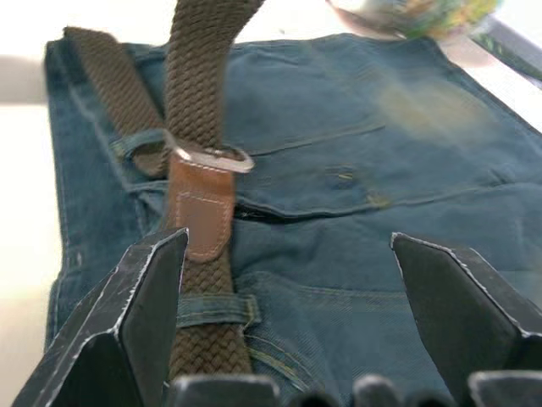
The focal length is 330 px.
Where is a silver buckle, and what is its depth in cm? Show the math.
Location: (192, 153)
Endpoints: (166, 143), (253, 165)
Apparent size = sqrt((253 - 166)^2 + (165 - 143)^2) = 90 px
Actual size: about 5.1 cm
Depth = focal length * actual size / apparent size = 330 * 5.1 / 90 = 18.7 cm
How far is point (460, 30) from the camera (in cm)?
45.6
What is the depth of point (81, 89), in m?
0.233
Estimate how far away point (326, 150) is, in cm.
26.7
